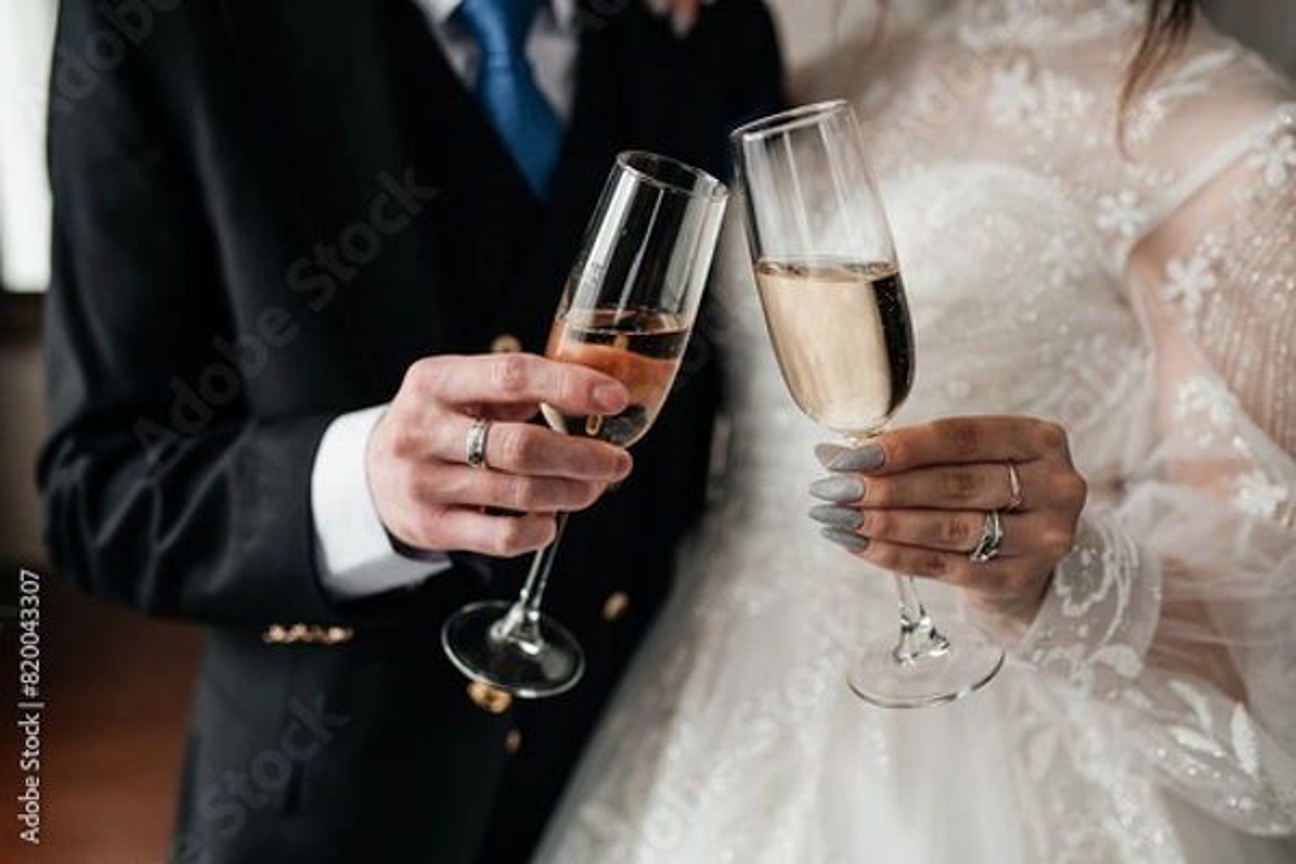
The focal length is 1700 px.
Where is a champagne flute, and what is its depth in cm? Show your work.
Position in the image: (845, 346)
Endpoints: (789, 113), (932, 700)
Apparent size = √((932 − 789)² + (700 − 113)²) = 604 px
Physical size ≈ 22.0 cm
Depth = focal length × physical size / apparent size = 1700 × 22.0 / 604 = 61.9 cm
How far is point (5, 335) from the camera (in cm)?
85.2
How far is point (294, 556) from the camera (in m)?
0.733
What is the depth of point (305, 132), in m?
0.755
